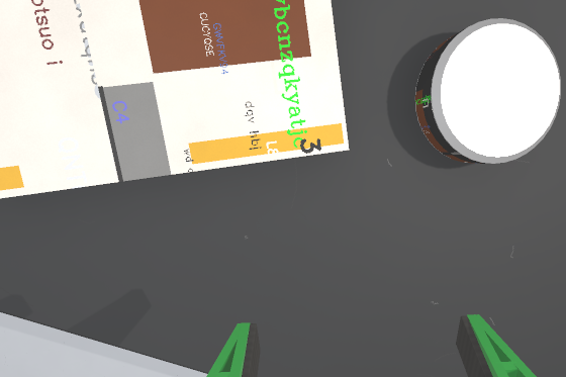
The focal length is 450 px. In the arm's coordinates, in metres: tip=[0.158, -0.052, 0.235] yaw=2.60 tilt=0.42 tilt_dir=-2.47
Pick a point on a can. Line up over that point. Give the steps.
Can: at (488, 92)
Spot straight below the gripper: (297, 235)
Offset right in the picture ≈ 0.115 m
Offset up in the picture ≈ 0.087 m
Picture right, in the arm's axes = (cos(yaw), sin(yaw)) = (cos(2.60), sin(2.60)) = (-0.857, 0.516)
Picture up, in the arm's axes = (-sin(yaw), cos(yaw)) = (-0.516, -0.857)
Move = offset right × picture right + offset up × picture up = 0.115 × (-0.857, 0.516) + 0.087 × (-0.516, -0.857) = (-0.143, -0.015) m
Target = tip + move = (0.158, -0.052) + (-0.143, -0.015) = (0.015, -0.067) m
Length of the move = √((-0.143)² + (-0.015)²) = 0.144 m
Lined up already (within 0.02 m)? 0.144 ≥ 0.02, so no
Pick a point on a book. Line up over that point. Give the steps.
Book: at (162, 84)
Spot straight below the gripper: (297, 235)
Offset right in the picture ≈ -0.074 m
Offset up in the picture ≈ 0.094 m
Picture right, in the arm's axes = (cos(yaw), sin(yaw)) = (cos(2.60), sin(2.60)) = (-0.857, 0.516)
Picture up, in the arm's axes = (-sin(yaw), cos(yaw)) = (-0.516, -0.857)
Move = offset right × picture right + offset up × picture up = -0.074 × (-0.857, 0.516) + 0.094 × (-0.516, -0.857) = (0.015, -0.119) m
Target = tip + move = (0.158, -0.052) + (0.015, -0.119) = (0.173, -0.171) m
Length of the move = √(0.015² + (-0.119)²) = 0.120 m
Lined up already (within 0.02 m)? 0.120 ≥ 0.02, so no
